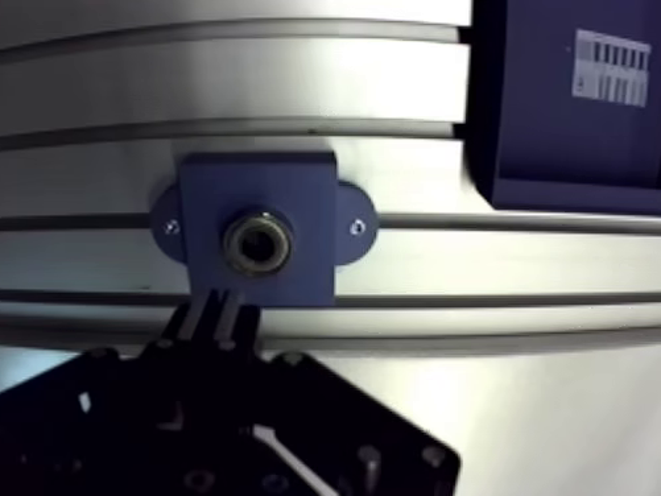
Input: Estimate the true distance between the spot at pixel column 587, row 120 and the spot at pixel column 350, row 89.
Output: Taking depth into account, the spot at pixel column 587, row 120 and the spot at pixel column 350, row 89 are 12.9 centimeters apart.
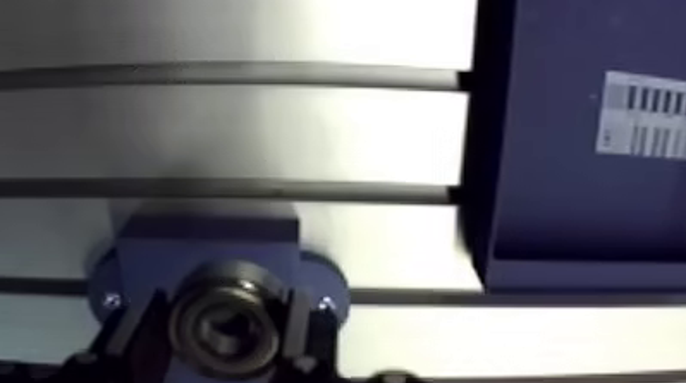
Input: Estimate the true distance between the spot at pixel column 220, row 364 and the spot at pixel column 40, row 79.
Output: Taking depth into account, the spot at pixel column 220, row 364 and the spot at pixel column 40, row 79 are 16.1 centimeters apart.
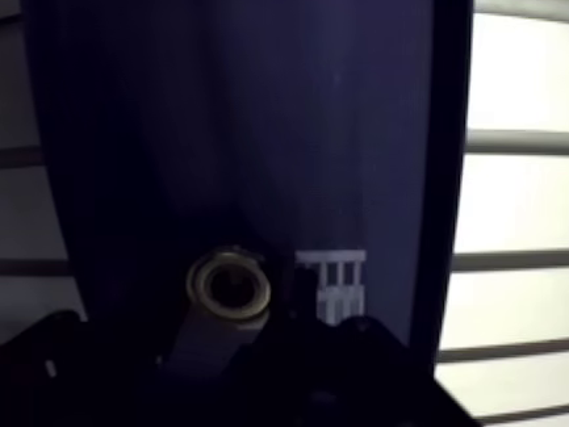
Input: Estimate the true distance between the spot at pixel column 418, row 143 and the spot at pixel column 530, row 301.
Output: Taking depth into account, the spot at pixel column 418, row 143 and the spot at pixel column 530, row 301 are 9.3 centimeters apart.
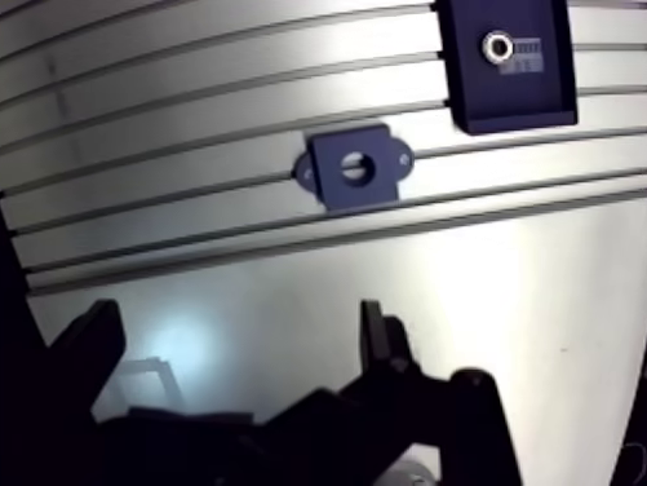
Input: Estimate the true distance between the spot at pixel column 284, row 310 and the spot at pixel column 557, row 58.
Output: Taking depth into account, the spot at pixel column 284, row 310 and the spot at pixel column 557, row 58 are 40.2 centimeters apart.
